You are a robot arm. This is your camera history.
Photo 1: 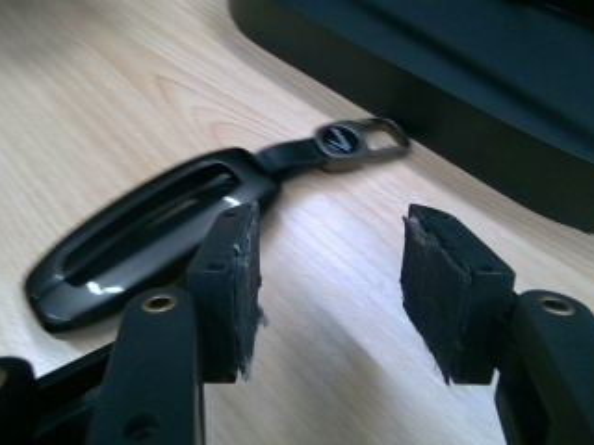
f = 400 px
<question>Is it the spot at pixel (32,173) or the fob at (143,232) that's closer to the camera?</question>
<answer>the fob at (143,232)</answer>
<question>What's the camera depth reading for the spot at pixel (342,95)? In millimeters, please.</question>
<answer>192 millimetres</answer>
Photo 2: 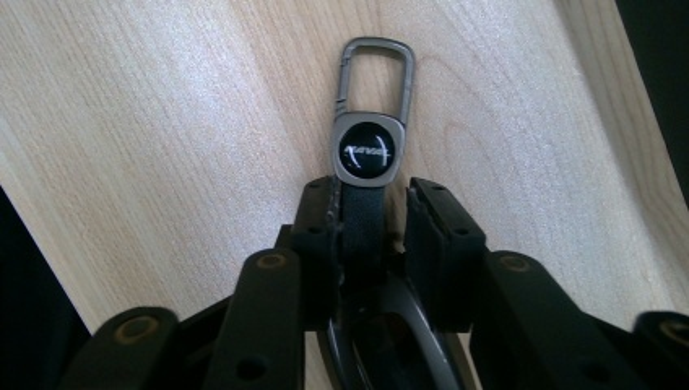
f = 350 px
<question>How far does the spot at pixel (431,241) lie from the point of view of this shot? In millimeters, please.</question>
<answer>77 millimetres</answer>
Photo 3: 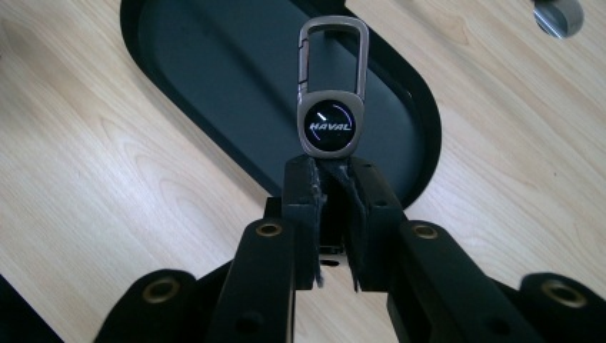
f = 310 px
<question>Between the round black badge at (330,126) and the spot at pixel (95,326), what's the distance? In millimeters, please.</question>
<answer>264 millimetres</answer>
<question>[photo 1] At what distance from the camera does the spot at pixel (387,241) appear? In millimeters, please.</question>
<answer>147 millimetres</answer>
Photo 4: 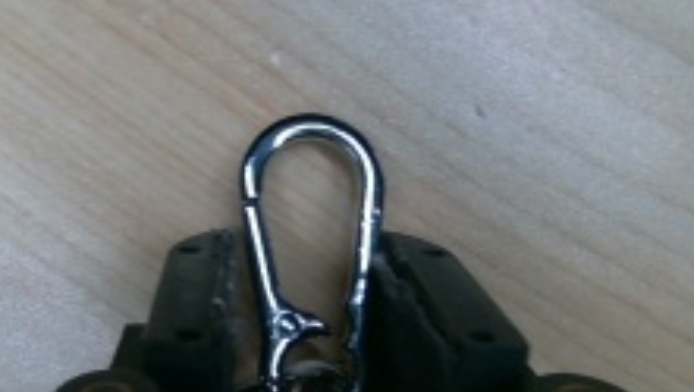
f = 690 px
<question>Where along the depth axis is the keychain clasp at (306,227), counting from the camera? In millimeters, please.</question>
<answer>105 millimetres</answer>
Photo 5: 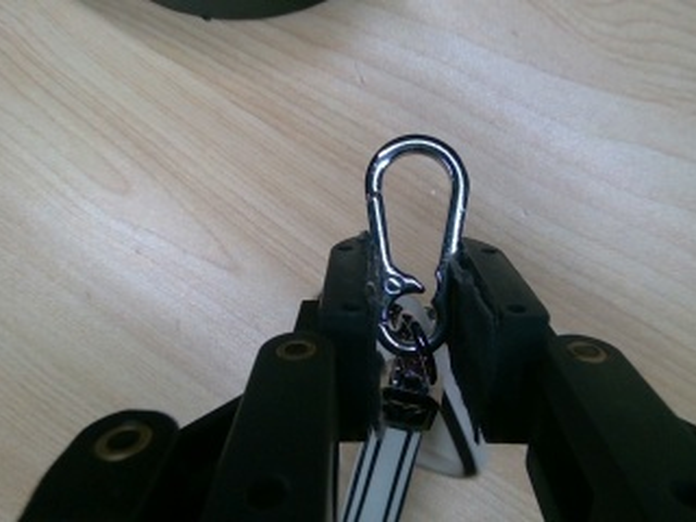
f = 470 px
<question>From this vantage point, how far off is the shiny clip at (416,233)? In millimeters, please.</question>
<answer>166 millimetres</answer>
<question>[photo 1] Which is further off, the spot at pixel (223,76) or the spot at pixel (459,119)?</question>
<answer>the spot at pixel (223,76)</answer>
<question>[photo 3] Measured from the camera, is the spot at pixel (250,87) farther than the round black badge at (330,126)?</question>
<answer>yes</answer>
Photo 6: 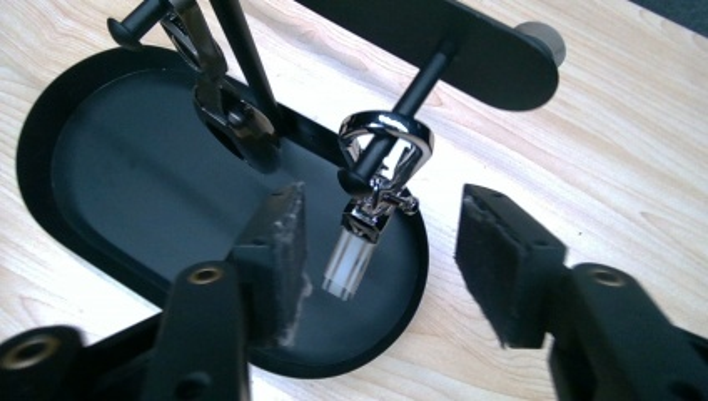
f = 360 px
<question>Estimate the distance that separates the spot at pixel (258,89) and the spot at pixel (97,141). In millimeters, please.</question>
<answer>159 millimetres</answer>
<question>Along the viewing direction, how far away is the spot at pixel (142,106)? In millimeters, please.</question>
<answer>280 millimetres</answer>
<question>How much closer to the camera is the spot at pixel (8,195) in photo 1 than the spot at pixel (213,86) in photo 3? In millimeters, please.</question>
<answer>115 millimetres</answer>
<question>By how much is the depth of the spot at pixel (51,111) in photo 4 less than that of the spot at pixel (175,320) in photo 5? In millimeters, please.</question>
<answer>73 millimetres</answer>
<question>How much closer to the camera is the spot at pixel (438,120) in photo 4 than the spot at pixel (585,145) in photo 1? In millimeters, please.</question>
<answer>61 millimetres</answer>
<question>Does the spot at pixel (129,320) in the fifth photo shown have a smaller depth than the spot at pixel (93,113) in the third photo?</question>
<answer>yes</answer>
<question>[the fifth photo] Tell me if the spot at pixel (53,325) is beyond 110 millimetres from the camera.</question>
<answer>yes</answer>
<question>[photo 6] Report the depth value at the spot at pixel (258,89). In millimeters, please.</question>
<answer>204 millimetres</answer>
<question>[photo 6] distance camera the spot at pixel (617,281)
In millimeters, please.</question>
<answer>67 millimetres</answer>
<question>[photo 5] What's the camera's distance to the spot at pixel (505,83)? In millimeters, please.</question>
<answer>163 millimetres</answer>
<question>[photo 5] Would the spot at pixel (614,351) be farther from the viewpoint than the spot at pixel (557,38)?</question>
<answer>no</answer>
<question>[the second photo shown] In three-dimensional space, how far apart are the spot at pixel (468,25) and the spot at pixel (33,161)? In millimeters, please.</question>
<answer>142 millimetres</answer>
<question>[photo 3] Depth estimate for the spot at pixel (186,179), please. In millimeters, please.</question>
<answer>262 millimetres</answer>
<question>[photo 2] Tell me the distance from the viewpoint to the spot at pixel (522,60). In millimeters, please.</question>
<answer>105 millimetres</answer>
